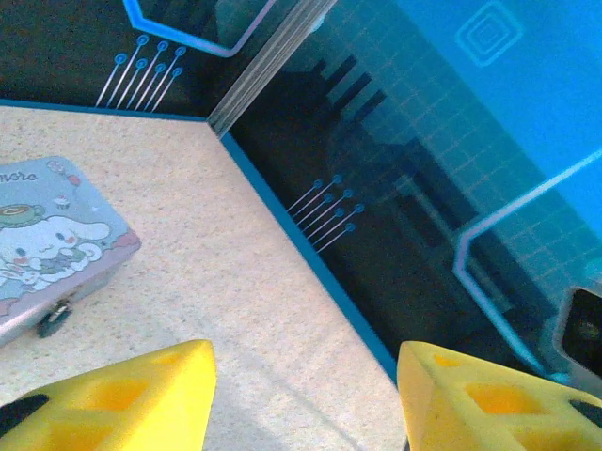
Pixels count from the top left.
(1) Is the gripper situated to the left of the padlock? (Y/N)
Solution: N
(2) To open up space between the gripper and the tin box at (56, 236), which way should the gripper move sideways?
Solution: right
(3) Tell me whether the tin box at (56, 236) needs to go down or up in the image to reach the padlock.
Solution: down
